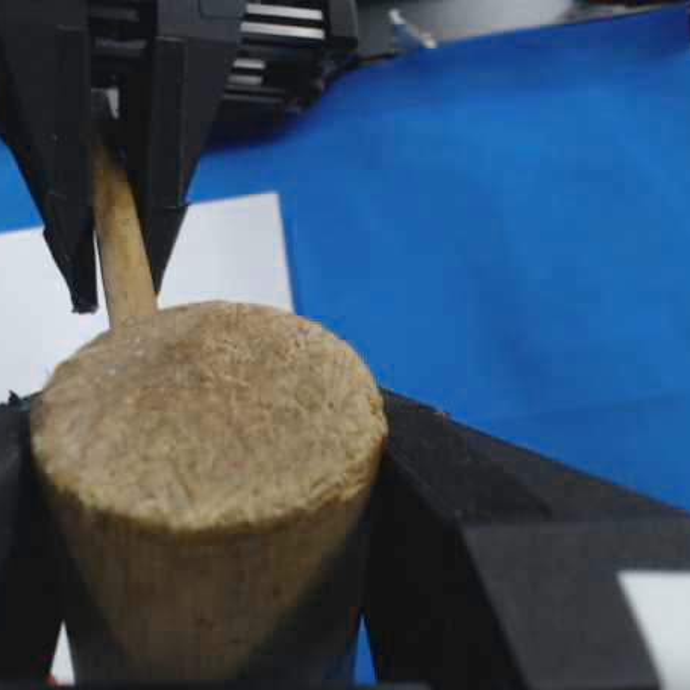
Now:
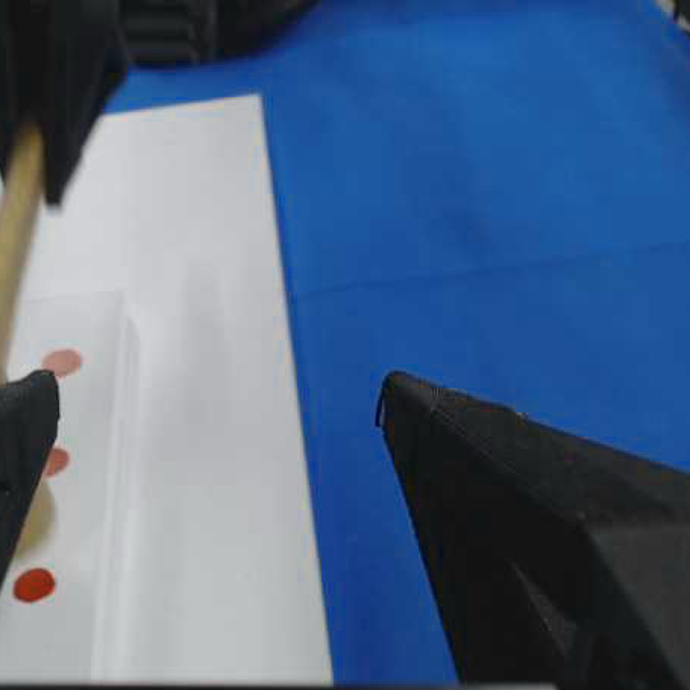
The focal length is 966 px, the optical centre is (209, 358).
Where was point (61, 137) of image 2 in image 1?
moved
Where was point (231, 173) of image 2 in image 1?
[247, 291]
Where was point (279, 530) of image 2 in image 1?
out of view
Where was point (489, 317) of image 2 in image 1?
hidden
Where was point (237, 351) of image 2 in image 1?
hidden
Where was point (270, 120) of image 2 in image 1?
[289, 227]
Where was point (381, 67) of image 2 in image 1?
[413, 155]
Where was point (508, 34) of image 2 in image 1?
[555, 113]
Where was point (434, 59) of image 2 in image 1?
[472, 146]
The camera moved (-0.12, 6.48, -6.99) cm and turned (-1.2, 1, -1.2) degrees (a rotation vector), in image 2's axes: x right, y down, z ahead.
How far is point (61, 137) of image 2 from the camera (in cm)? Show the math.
In image 1: it moved, so can't triangulate
Estimated depth ≈ 28.8 cm
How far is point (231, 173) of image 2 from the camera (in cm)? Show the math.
In image 1: (247, 291)
Lens distortion: small
Without the rotation = (247, 291) rotated by (1.2, -1, 1.2) degrees = (232, 271)
Parallax in y = 271 - 173 = 98 px
Pixels from centre = 271 - 358 = -87 px
Depth = (focal length * move down - pixels from centre * move ahead) / parallax = (966 * 6.48 - (-87) * (-6.99)) / 98 = (6259.68 - 608.13) / 98 = 5651.55 / 98 = 57.7 cm
